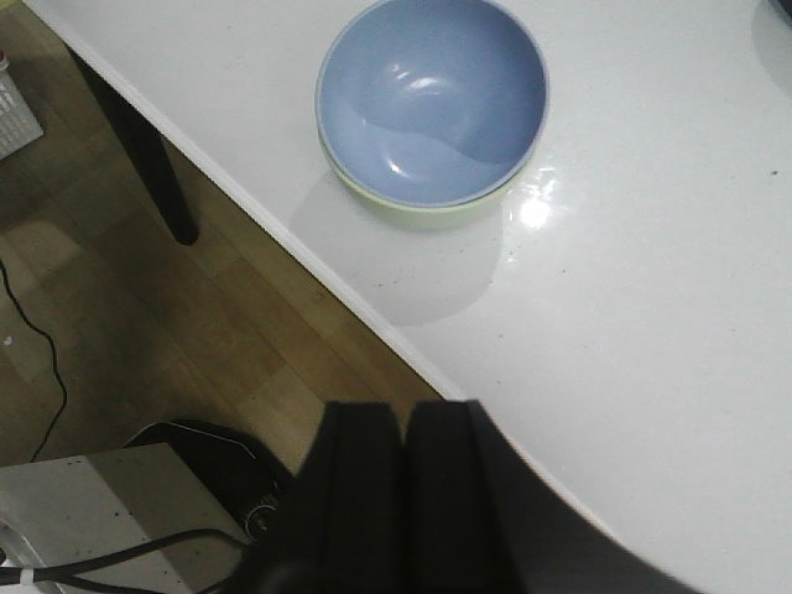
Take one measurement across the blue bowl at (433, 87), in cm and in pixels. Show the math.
Real span ≈ 13.2 cm
Opposite edges: (316, 104), (545, 104)
Span in pixels = 545 - 316 = 229 px
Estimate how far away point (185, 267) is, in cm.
119.6
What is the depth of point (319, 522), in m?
0.076
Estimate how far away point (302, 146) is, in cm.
43.2
